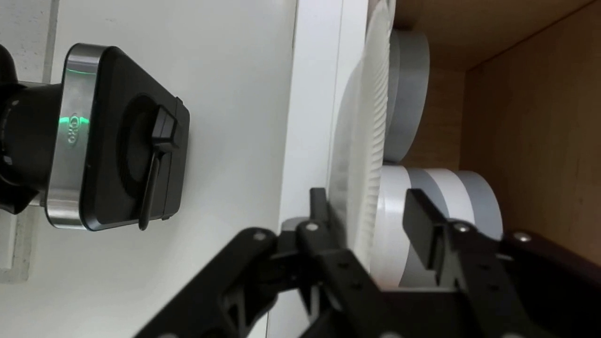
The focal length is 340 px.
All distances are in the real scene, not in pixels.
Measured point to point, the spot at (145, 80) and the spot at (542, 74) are 46.1 centimetres apart.
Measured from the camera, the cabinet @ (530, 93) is 43.3 centimetres away.
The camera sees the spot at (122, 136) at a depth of 33.3 centimetres.
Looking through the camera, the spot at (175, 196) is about 50.8 centimetres away.
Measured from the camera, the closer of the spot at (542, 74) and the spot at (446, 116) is the spot at (542, 74).
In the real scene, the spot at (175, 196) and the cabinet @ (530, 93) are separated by 49.9 centimetres, point to point.
